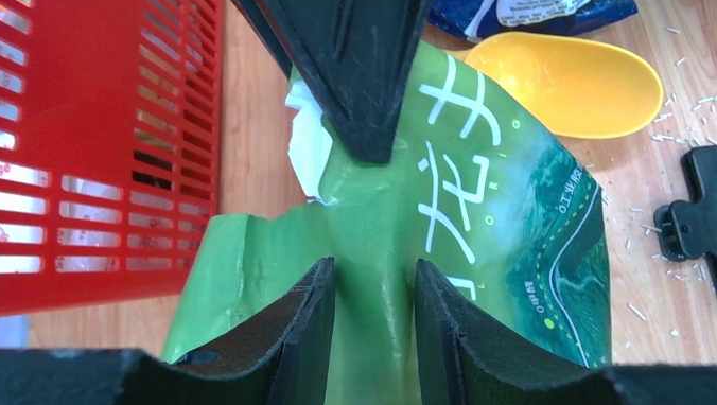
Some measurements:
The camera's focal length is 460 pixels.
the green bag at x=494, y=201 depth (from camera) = 0.183 meters.
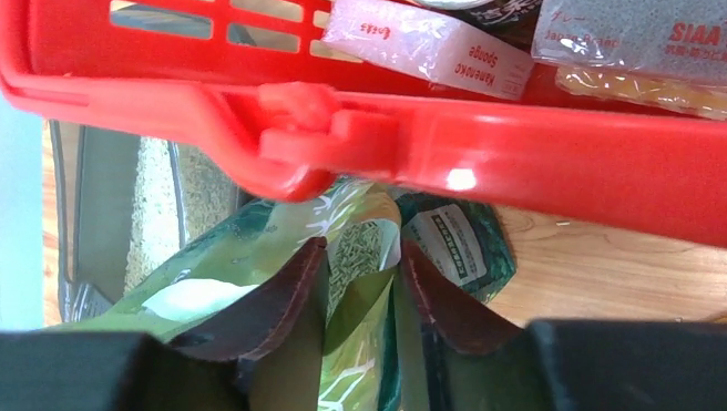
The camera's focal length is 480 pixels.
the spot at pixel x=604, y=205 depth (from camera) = 0.060 meters.
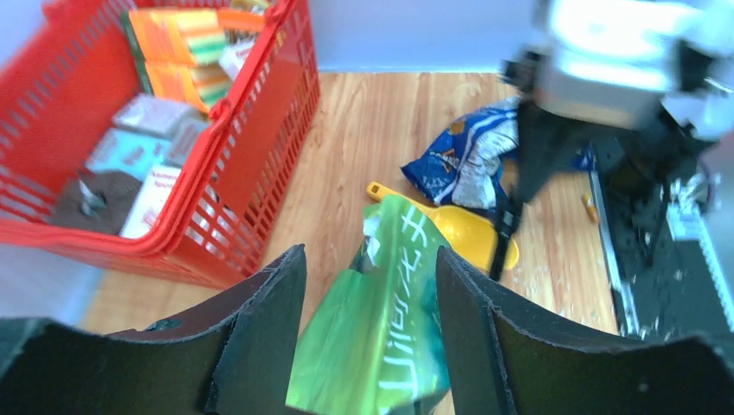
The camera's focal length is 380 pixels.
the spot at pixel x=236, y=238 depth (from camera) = 0.446 meters.
